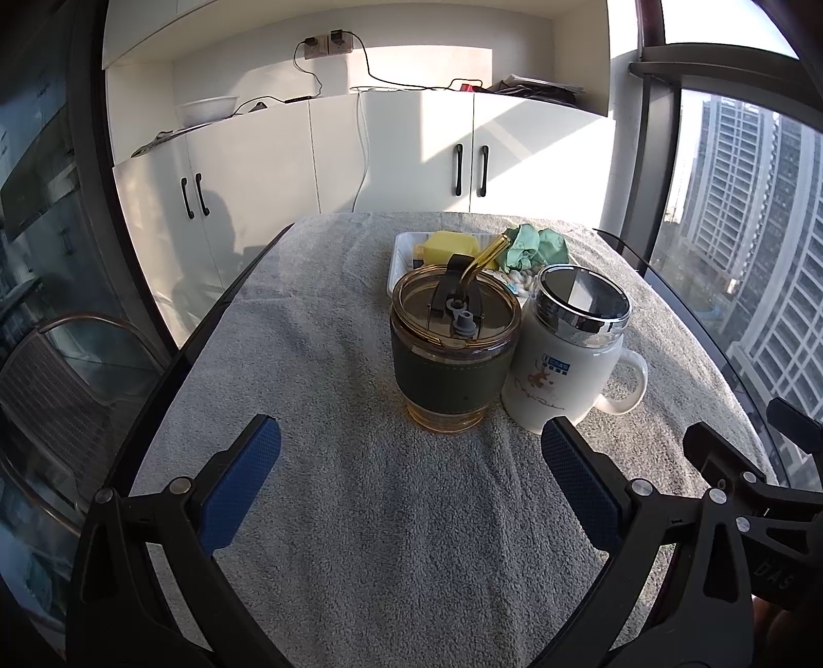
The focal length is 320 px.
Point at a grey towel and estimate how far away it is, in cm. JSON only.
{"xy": [359, 514], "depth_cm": 19.4}
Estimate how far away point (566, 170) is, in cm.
66.2
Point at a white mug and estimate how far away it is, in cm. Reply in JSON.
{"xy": [566, 370], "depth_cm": 19.4}
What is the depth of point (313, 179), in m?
0.708
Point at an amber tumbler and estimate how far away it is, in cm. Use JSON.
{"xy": [453, 359], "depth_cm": 18.4}
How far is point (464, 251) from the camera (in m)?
0.398
